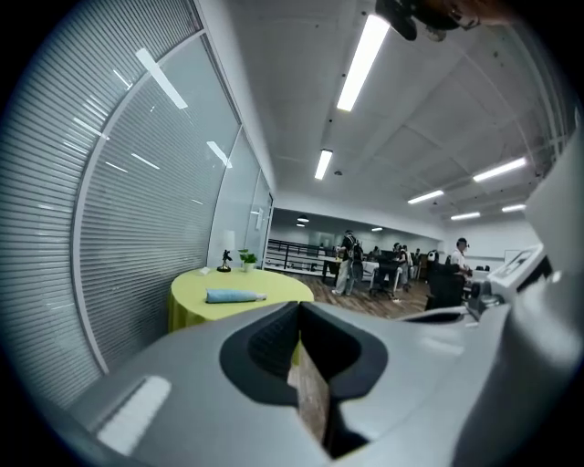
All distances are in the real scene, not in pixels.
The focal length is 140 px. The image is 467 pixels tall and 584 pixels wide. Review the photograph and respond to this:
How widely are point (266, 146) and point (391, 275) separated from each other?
4076mm

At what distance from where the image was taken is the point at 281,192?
444.4cm

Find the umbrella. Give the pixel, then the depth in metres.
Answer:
(234, 296), 0.662 metres

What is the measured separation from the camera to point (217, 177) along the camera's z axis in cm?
119.4

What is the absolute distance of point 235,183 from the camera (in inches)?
63.31

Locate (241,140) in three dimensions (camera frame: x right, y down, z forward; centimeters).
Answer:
(-66.0, -115.1, 145.1)

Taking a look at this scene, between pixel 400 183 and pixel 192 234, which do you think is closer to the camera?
pixel 192 234

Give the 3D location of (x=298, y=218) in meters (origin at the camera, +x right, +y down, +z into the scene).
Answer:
(0.154, -0.569, 5.081)

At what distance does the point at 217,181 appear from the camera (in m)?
1.214

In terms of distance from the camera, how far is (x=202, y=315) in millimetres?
480

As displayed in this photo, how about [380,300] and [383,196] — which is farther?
[383,196]

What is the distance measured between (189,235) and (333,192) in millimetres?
4328

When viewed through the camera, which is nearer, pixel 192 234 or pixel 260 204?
pixel 192 234

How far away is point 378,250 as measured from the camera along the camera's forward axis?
200.56 inches

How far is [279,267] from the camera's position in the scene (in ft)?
15.605

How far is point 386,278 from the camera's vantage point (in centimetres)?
295.3

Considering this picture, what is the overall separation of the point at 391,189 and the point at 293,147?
12.547 ft

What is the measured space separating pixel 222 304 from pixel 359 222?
15.538 feet
